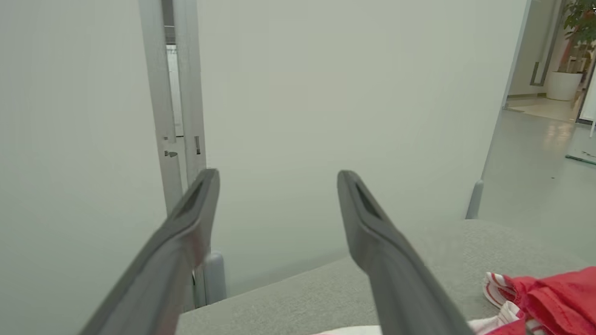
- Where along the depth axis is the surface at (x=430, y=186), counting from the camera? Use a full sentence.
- The surface at (x=430, y=186) has a depth from the camera of 93.7 centimetres.
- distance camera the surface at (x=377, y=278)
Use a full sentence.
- The range from the camera to the surface at (x=377, y=278) is 7.7 centimetres.
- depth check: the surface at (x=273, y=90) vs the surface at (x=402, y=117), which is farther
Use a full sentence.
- Of the two, the surface at (x=273, y=90) and the surface at (x=402, y=117), the farther is the surface at (x=402, y=117).
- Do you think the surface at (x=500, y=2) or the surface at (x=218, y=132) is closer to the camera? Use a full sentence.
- Of the surface at (x=500, y=2) and the surface at (x=218, y=132), the one in front from the camera's view is the surface at (x=218, y=132).
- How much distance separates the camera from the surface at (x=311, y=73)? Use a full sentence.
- The surface at (x=311, y=73) appears at a camera distance of 59.8 centimetres.
